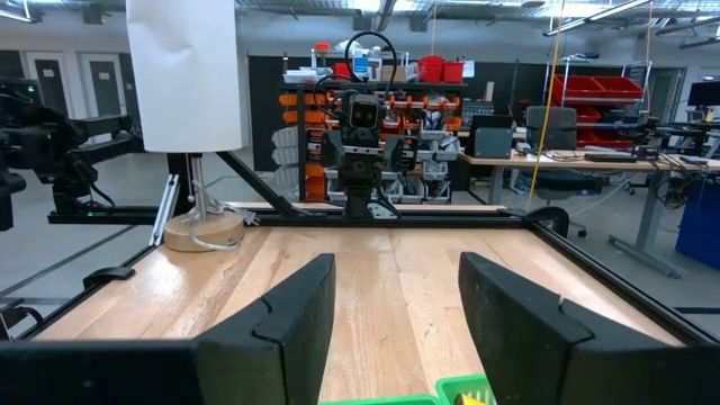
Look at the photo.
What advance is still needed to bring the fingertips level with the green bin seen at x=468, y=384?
10.6 cm
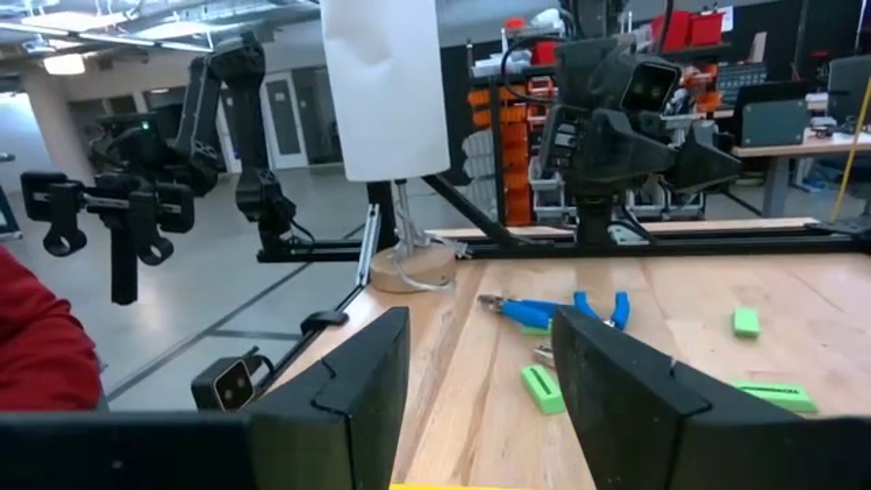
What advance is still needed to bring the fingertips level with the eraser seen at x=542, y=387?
23.6 cm
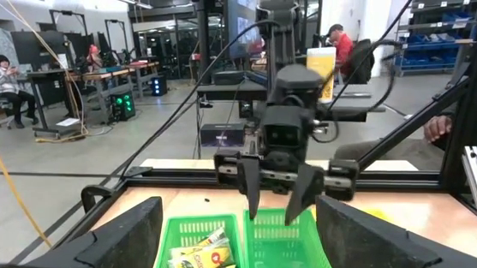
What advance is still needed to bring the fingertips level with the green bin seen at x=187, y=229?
29.9 cm
